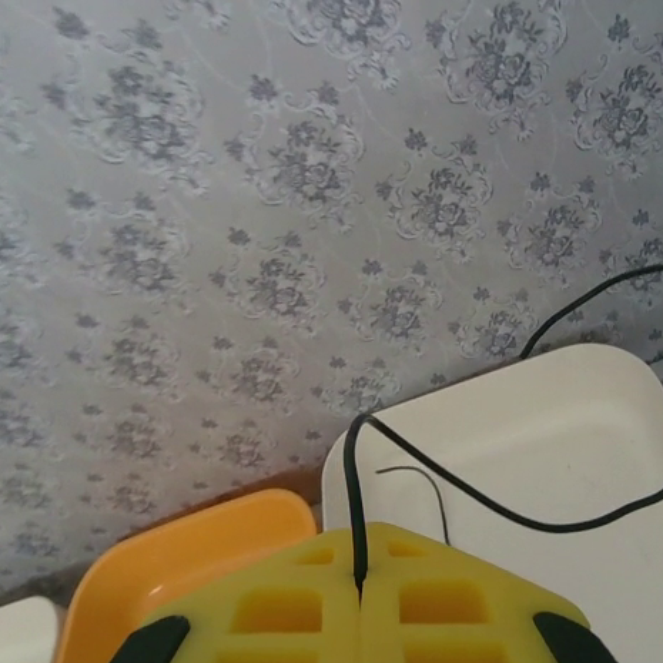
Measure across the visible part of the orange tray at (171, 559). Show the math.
Physical size ≈ 23.2 cm
Edge pixels: (61, 643), (287, 492)
Apparent size = √((287 − 61)² + (643 − 492)²) = 272 px
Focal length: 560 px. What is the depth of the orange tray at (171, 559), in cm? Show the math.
Depth = focal length × physical size / apparent size = 560 × 23.2 / 272 = 47.8 cm
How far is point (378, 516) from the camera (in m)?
0.47
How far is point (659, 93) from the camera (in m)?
0.31
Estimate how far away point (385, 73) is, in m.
0.28
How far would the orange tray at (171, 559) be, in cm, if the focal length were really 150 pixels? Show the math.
Depth = focal length × physical size / apparent size = 150 × 23.2 / 272 = 12.8 cm
